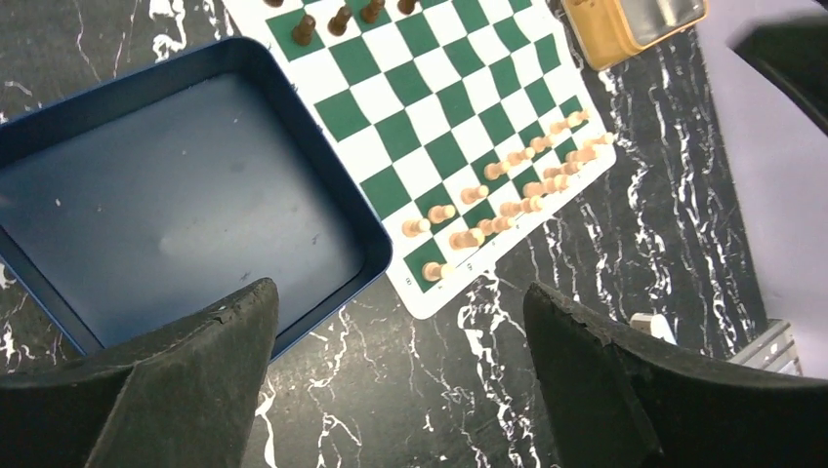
Relative to the hand, does the dark brown pawn located at (337,23) fall on the left or right?
That's left.

The dark brown pawn located at (337,23) — how far ahead of the fingertips along the approach axis? I need it in cm. A rough figure will do.
27 centimetres.

Under 49 centimetres from my fingertips to the dark blue rectangular tray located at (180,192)? Return a boolean.
true

